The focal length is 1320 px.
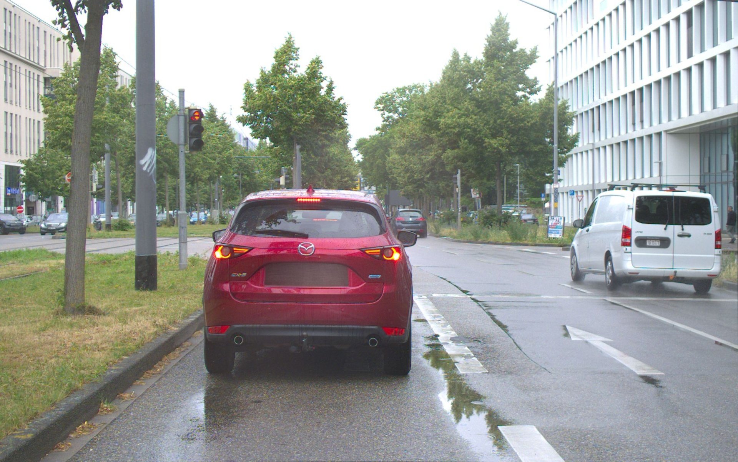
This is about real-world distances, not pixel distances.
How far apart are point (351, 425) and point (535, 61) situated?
6166 centimetres

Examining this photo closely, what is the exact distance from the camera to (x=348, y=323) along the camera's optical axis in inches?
432

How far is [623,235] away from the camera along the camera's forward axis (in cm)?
2394

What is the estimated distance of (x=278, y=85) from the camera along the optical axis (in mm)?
70711

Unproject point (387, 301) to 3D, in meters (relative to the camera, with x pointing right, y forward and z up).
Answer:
(0.17, 11.05, -0.63)

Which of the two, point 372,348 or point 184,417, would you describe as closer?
point 184,417

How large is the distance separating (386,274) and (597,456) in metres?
3.27

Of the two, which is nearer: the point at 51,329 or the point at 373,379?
the point at 373,379

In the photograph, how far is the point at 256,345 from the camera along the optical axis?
36.7 ft

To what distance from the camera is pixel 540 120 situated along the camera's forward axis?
67811 mm

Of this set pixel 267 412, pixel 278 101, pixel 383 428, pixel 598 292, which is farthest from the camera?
pixel 278 101

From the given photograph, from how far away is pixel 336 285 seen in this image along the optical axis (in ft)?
36.0

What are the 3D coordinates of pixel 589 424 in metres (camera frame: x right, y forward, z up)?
(1.60, 9.48, -1.41)

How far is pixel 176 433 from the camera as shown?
8912 mm

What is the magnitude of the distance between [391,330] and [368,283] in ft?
1.44

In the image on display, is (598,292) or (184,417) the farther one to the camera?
(598,292)

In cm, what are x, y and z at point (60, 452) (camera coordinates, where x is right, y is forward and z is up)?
(-184, 792, -135)

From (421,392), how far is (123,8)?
7.24 m

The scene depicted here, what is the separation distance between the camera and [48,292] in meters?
20.8

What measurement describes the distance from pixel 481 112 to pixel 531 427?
5987 cm

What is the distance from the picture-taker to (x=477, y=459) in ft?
26.5

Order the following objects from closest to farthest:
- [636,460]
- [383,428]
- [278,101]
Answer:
1. [636,460]
2. [383,428]
3. [278,101]

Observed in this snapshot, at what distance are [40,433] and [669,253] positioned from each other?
53.8ft
